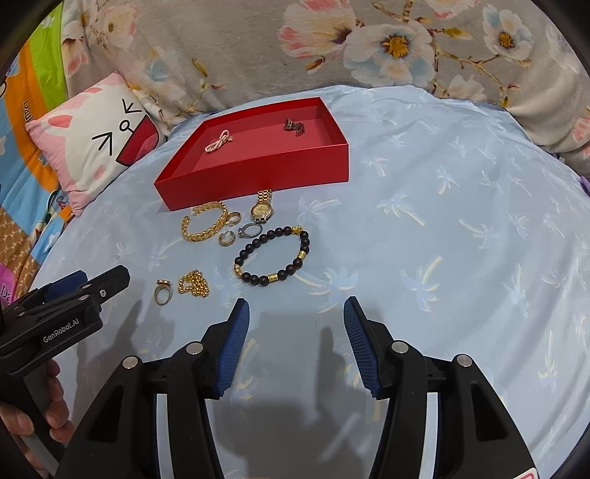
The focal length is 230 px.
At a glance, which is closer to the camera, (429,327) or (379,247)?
(429,327)

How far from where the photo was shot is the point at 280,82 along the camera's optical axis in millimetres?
465

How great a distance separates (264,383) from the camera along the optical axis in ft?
0.43

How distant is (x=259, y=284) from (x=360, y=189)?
6.12 inches

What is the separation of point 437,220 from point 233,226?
0.22m

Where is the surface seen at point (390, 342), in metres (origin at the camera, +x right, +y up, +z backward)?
(0.038, -0.038, -0.082)

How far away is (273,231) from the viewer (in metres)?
0.21

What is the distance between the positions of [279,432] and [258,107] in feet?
1.59

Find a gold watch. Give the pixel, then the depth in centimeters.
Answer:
(263,208), 23.6 centimeters

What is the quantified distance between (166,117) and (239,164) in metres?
0.55

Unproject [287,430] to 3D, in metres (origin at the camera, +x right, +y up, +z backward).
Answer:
(-0.006, -0.114, -0.109)

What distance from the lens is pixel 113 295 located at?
0.13 m

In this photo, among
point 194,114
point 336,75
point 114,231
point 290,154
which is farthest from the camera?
point 194,114

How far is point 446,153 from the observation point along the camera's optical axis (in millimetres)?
269

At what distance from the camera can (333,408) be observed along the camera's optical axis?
115 millimetres

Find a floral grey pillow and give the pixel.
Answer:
(332, 48)

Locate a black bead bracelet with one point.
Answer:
(273, 256)

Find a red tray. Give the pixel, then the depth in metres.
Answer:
(258,182), 0.255 metres

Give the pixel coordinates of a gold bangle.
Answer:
(205,227)

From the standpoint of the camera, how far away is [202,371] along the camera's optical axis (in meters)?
0.07

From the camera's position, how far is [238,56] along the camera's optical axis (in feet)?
1.29

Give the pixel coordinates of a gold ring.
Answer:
[163,291]

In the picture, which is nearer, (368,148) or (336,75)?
(368,148)
